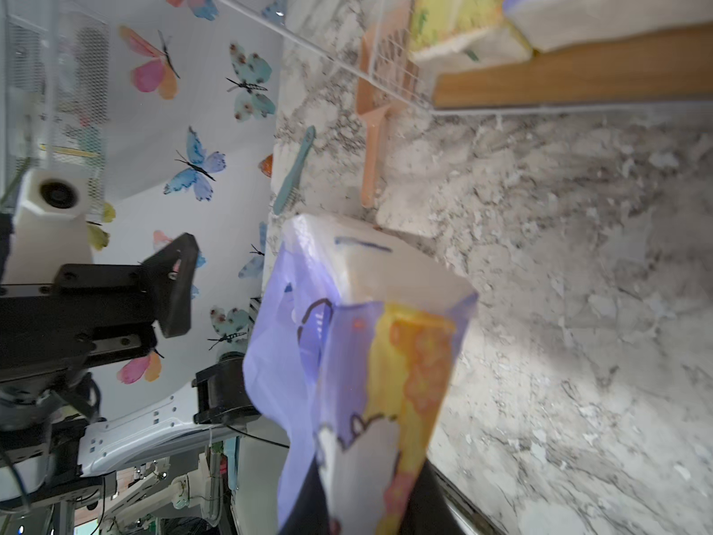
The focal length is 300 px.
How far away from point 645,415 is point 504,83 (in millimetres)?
222

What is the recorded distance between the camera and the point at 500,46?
200 millimetres

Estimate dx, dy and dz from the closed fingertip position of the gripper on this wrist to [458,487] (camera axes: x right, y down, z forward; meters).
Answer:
(0.088, 0.131, 0.169)

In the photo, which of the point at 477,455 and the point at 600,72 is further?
the point at 477,455

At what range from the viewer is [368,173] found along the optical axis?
34.4 cm

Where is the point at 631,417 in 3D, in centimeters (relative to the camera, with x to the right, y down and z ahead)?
(16.0, 8.2, 17.2)

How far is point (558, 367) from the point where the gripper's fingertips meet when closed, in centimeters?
17.4

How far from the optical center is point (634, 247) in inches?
6.78

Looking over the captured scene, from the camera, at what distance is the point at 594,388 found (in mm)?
186

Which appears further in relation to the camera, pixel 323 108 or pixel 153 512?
pixel 153 512

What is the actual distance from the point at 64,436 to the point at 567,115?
0.66m

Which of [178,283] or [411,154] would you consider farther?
[411,154]

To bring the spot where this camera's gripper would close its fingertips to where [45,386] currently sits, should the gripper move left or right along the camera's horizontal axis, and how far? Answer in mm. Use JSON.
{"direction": "left", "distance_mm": 199}

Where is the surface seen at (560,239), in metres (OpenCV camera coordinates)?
(0.140, -0.018, 0.203)

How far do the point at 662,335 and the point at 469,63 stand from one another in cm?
21.2

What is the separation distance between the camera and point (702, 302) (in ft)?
0.49

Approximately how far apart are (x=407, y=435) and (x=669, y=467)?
0.20 metres

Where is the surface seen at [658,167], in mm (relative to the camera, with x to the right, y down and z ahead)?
(169, -52, 165)

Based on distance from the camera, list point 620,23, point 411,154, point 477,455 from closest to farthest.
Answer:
point 620,23
point 477,455
point 411,154

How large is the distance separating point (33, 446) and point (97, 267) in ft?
0.54

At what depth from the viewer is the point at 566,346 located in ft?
0.65

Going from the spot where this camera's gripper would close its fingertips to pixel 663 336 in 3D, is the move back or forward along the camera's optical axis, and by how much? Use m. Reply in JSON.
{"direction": "forward", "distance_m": 0.066}

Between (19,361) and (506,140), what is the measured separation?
338 millimetres

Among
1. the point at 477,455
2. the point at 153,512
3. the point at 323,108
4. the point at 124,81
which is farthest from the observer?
the point at 153,512

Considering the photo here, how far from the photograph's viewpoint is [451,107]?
0.27m

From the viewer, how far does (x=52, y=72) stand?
15.46 inches

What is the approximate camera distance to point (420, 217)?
30.6 cm
